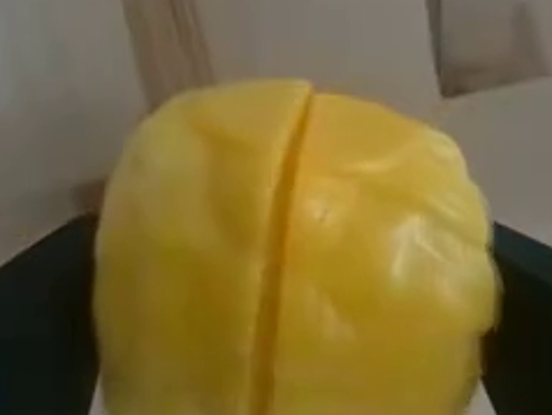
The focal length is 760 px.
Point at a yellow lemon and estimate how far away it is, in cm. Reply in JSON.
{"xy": [291, 311], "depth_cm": 7.9}
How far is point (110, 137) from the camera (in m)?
0.11
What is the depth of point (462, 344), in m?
0.08
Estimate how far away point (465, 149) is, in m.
0.12
